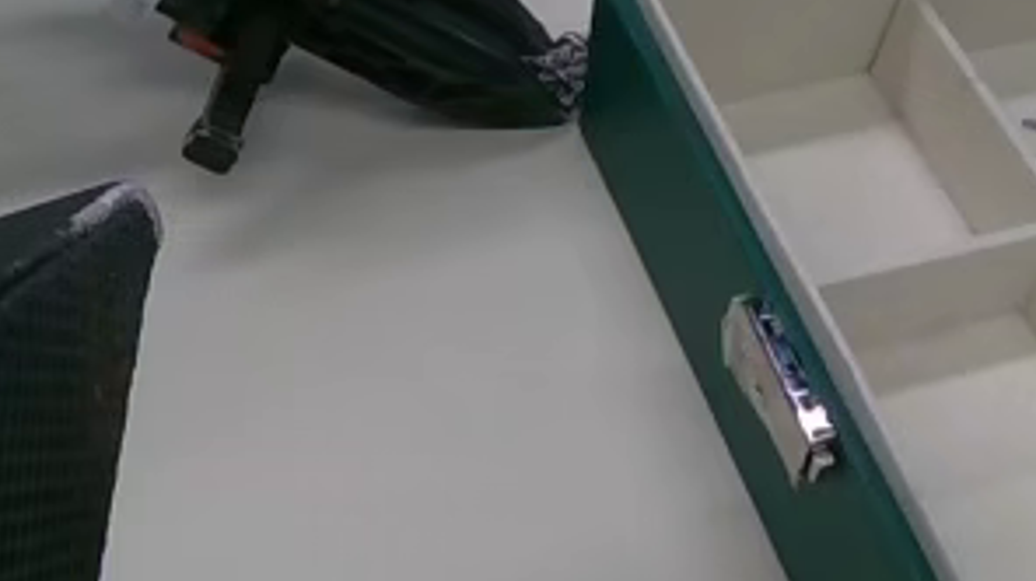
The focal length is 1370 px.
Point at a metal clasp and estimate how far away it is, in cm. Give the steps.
Location: (754, 344)
Edges: (731, 306), (825, 470)
Size in pixels = √((825 − 731)² + (470 − 306)²) = 189 px
Physical size ≈ 3.7 cm
Distance = focal length × physical size / size in pixels = 1370 × 3.7 / 189 = 26.8 cm
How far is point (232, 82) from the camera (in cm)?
31.4
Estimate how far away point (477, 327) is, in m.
0.31
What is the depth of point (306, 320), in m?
0.31
